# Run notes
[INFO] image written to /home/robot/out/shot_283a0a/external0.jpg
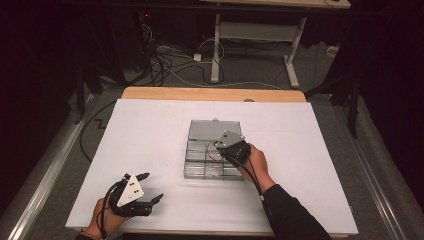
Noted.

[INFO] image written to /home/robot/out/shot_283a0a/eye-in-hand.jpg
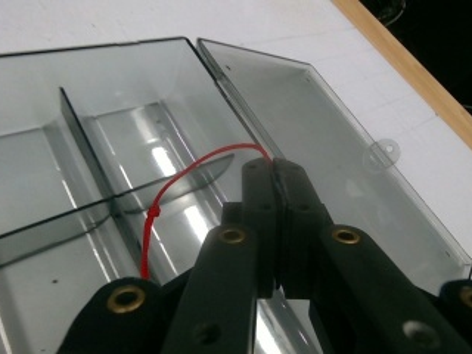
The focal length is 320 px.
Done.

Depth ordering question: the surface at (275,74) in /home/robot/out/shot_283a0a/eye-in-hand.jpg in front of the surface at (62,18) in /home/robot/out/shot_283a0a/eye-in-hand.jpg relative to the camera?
No.
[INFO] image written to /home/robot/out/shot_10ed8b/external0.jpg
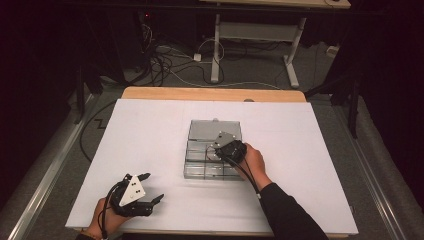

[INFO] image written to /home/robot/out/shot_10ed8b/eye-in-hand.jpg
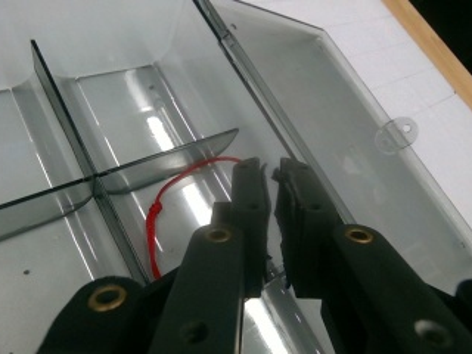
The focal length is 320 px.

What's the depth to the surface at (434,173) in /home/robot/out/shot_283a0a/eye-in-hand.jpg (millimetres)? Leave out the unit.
245
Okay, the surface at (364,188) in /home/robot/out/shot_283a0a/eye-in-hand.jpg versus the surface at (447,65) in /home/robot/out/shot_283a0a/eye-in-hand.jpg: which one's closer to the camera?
surface at (364,188) in /home/robot/out/shot_283a0a/eye-in-hand.jpg
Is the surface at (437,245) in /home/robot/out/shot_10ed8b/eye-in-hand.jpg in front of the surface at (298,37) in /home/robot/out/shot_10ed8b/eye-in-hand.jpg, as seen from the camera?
Yes.
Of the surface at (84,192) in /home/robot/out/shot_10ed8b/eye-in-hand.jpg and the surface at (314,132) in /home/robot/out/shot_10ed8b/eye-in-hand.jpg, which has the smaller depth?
surface at (84,192) in /home/robot/out/shot_10ed8b/eye-in-hand.jpg
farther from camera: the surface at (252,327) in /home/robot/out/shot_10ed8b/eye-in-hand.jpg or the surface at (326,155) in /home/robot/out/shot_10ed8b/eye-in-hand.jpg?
surface at (326,155) in /home/robot/out/shot_10ed8b/eye-in-hand.jpg
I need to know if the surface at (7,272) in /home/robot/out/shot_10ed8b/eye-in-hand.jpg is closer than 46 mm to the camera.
No.
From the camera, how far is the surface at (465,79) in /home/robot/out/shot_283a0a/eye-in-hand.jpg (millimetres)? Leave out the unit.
1298
